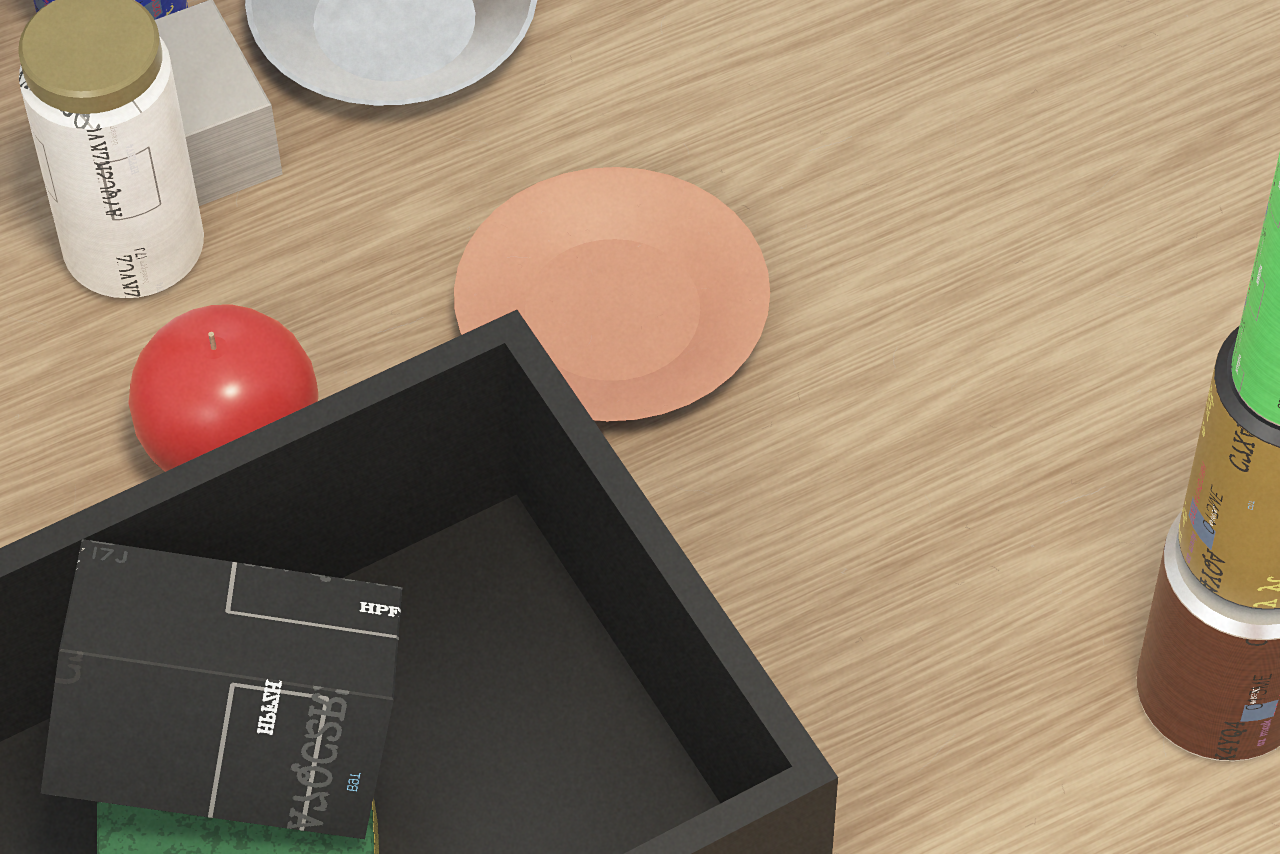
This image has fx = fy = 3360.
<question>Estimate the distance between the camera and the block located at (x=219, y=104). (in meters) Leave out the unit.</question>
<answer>1.58</answer>
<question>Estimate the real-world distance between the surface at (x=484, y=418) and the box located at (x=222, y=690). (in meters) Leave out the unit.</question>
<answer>0.20</answer>
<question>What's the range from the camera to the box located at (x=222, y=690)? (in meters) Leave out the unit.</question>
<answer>1.31</answer>
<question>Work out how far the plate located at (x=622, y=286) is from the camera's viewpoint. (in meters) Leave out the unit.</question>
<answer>1.58</answer>
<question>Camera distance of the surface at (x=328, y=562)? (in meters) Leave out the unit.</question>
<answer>1.48</answer>
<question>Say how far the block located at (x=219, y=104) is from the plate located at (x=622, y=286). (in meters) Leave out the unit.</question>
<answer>0.21</answer>
